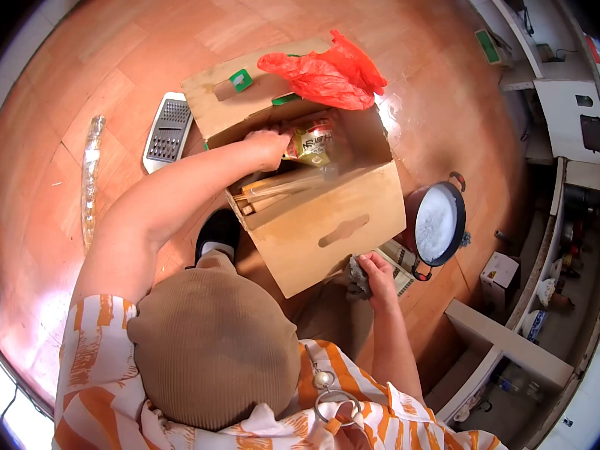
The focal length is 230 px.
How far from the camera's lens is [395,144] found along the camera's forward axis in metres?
0.60

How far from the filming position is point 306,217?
1.264 feet

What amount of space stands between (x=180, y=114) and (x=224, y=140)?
18.4cm

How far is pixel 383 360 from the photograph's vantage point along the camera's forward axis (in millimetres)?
328

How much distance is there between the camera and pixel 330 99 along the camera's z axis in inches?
12.97

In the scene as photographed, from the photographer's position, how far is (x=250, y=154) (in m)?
0.30

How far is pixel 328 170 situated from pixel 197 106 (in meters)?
0.30

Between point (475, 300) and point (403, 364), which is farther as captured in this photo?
point (475, 300)

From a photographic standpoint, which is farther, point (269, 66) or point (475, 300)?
point (475, 300)

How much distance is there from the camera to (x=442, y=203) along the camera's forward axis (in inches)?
23.37

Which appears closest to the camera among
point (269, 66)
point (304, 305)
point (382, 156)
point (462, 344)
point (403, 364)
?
point (269, 66)

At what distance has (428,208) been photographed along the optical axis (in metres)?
0.58

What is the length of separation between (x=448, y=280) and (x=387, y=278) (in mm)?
596

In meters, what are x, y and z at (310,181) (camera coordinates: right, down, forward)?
(0.022, -0.093, 0.488)

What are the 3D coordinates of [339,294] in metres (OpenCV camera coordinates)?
(0.085, 0.150, 0.479)

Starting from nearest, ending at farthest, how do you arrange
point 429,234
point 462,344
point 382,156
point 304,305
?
point 382,156
point 304,305
point 429,234
point 462,344

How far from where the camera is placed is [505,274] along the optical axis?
751 mm

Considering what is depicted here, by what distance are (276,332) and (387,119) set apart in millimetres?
633

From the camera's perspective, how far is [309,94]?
1.055 feet

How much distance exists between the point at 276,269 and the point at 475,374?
81.6cm

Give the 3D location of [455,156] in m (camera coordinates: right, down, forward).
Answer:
(0.556, -0.260, 0.667)

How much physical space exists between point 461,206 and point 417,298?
0.36 meters

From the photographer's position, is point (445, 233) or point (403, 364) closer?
point (403, 364)
